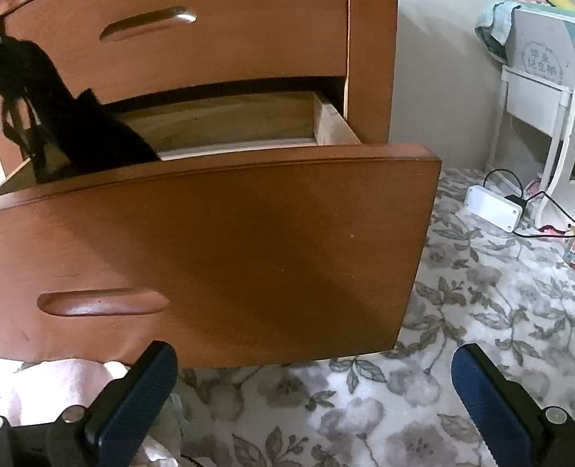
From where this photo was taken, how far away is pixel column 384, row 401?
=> Its depth is about 29.7 centimeters.
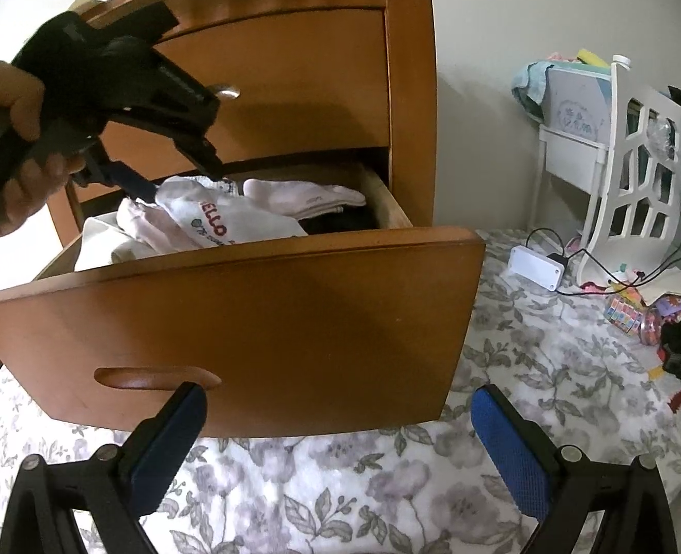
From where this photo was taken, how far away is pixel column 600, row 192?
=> Its depth is about 48.4 centimeters.
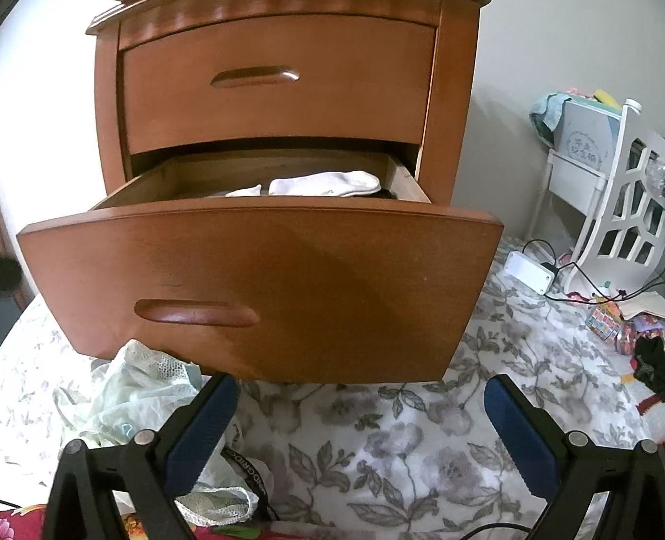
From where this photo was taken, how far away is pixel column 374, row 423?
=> Its depth is about 30.8 centimeters.
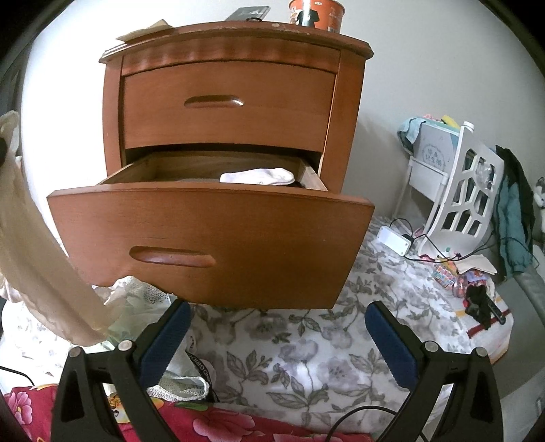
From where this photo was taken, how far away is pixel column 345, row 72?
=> Its depth is about 24.5 centimeters.
